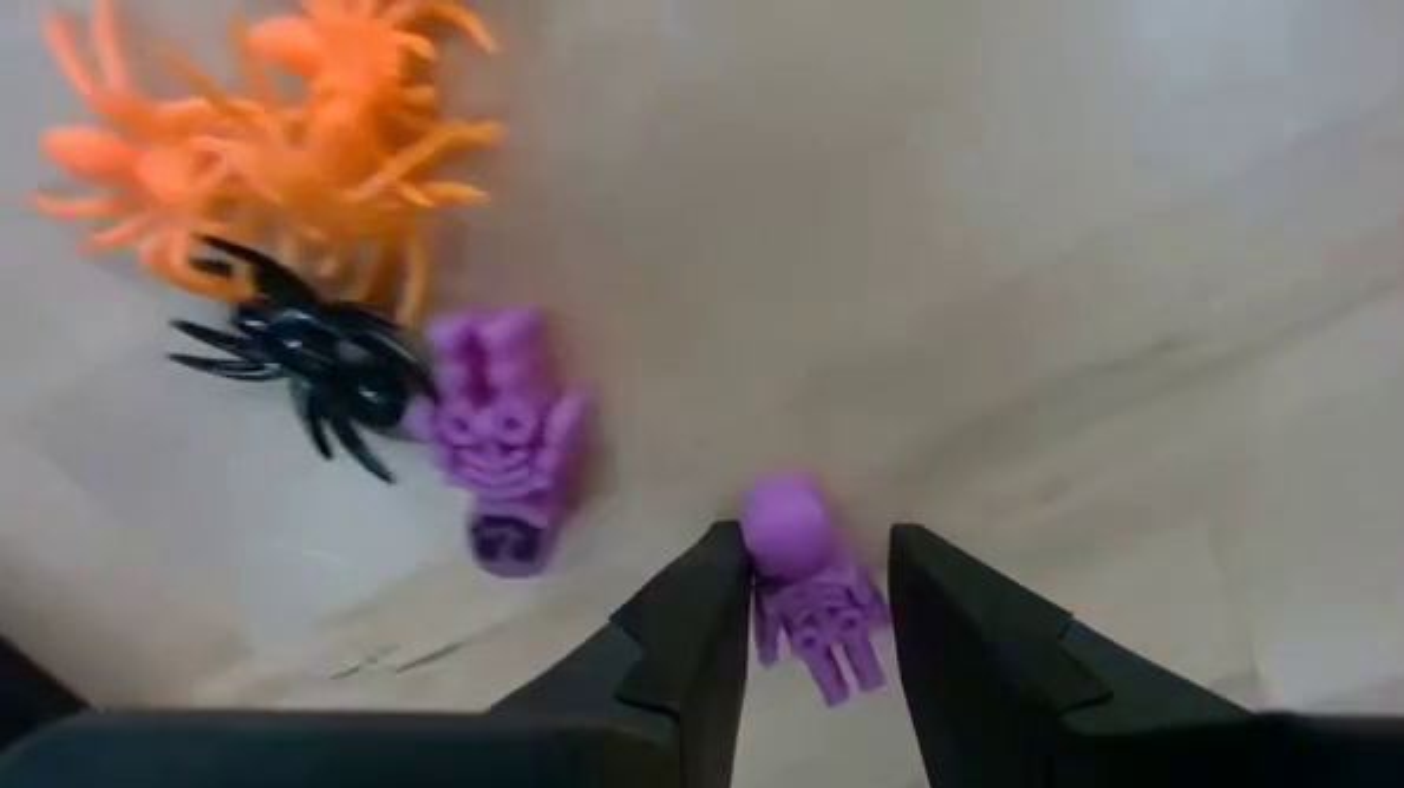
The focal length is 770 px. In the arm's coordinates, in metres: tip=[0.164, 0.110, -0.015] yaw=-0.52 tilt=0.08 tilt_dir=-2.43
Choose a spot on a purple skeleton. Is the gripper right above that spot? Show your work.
Purple skeleton: at (808, 593)
Spot straight below the gripper: (830, 564)
Gap right in the image: about -0.003 m
Gap up in the image: about 0.002 m
Image right, in the arm's axes = (cos(yaw), sin(yaw)) = (cos(-0.52), sin(-0.52)) = (0.868, -0.497)
Image up, in the arm's axes = (-sin(yaw), cos(yaw)) = (0.497, 0.868)
Move = gap right * image right + gap up * image up = -0.003 * (0.868, -0.497) + 0.002 * (0.497, 0.868) = (-0.002, 0.003) m
Goal = tip + move = (0.164, 0.110) + (-0.002, 0.003) = (0.162, 0.113) m
Length of the move = sqrt((-0.002)^2 + 0.003^2) = 0.004 m
Lined up (within 0.02 m)? 0.004 < 0.02, so yes
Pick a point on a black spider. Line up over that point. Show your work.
Black spider: at (315, 371)
Spot straight below the gripper: (830, 564)
Gap right in the image: about -0.061 m
Gap up in the image: about 0.033 m
Image right, in the arm's axes = (cos(yaw), sin(yaw)) = (cos(-0.52), sin(-0.52)) = (0.868, -0.497)
Image up, in the arm's axes = (-sin(yaw), cos(yaw)) = (0.497, 0.868)
Move = gap right * image right + gap up * image up = -0.061 * (0.868, -0.497) + 0.033 * (0.497, 0.868) = (-0.037, 0.059) m
Goal = tip + move = (0.164, 0.110) + (-0.037, 0.059) = (0.127, 0.169) m
Length of the move = sqrt((-0.037)^2 + 0.059^2) = 0.070 m
Lined up to begin with (within 0.02 m)? 0.070 >= 0.02, so no
